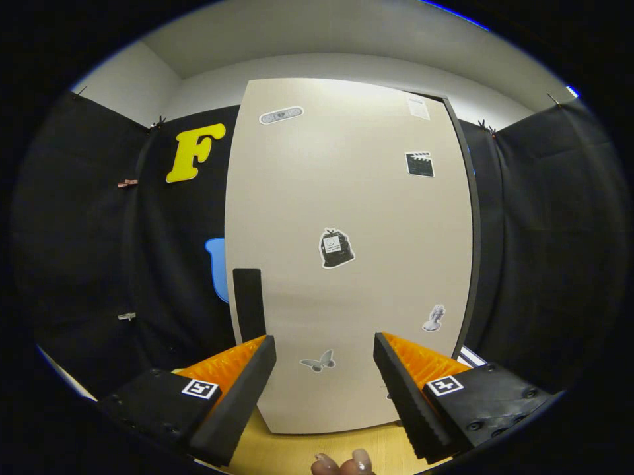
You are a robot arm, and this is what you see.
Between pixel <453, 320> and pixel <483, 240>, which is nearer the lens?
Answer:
Pixel <453, 320>
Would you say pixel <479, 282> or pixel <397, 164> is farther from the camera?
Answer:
Pixel <479, 282>
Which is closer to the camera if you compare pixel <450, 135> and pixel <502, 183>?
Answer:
Pixel <450, 135>
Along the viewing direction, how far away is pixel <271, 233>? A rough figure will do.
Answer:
Around 10 inches
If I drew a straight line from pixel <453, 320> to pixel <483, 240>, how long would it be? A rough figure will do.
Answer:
Around 29 inches
